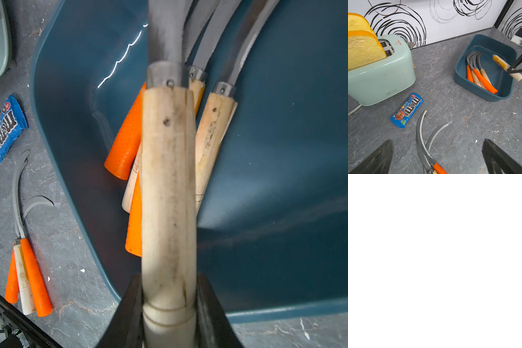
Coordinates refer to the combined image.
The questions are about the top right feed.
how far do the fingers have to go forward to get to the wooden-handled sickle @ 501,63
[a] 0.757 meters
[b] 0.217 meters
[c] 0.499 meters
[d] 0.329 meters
d
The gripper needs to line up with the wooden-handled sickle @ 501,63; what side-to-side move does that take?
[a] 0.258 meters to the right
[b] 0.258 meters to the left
a
